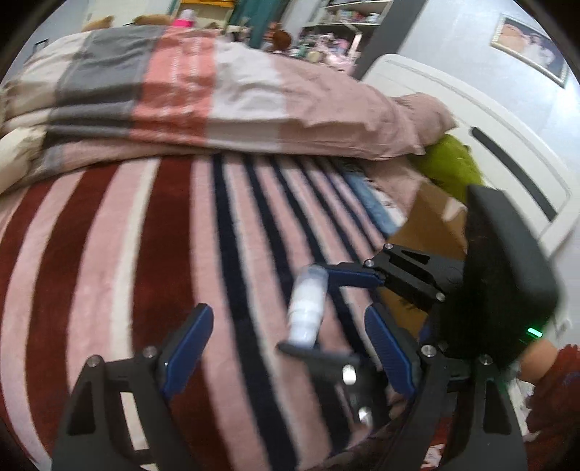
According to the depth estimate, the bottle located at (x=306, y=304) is 0.164 m from the camera.
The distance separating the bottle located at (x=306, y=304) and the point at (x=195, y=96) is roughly 0.430 m.
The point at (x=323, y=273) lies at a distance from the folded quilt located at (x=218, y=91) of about 0.426 m.
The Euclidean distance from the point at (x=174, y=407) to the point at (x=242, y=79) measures 0.551 m.
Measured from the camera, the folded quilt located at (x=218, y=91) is 0.362 m away.
